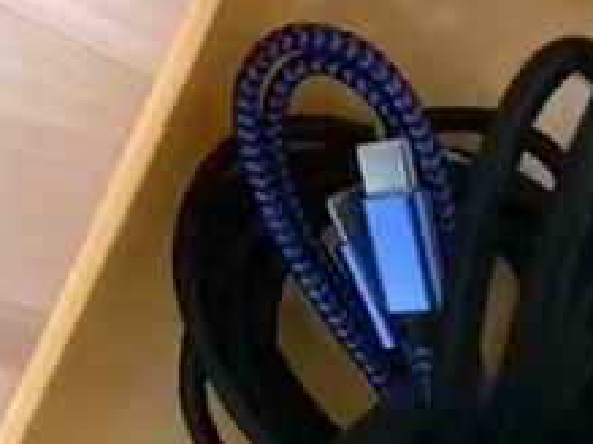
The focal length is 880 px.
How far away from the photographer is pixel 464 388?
9.5cm

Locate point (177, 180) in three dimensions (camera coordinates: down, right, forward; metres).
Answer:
(-0.006, -0.018, 0.141)

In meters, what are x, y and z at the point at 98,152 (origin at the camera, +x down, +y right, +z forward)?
(-0.011, -0.031, 0.148)

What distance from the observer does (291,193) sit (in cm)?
12.0

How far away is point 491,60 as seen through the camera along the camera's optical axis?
0.14 meters

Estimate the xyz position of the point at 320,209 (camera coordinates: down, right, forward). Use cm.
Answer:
(-0.2, 0.4, 12.7)

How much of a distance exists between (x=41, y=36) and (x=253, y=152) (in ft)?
0.15

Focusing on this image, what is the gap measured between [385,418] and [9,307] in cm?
8.5

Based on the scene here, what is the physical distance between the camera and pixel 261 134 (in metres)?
0.12

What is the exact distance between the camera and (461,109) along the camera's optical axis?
0.14 m

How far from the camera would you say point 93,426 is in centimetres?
15.8

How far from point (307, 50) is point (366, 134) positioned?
22 millimetres

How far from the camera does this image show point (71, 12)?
0.467 ft

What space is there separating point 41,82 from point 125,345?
4.5 cm

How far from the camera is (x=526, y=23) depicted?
144 millimetres

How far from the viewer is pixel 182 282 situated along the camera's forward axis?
13.4 centimetres
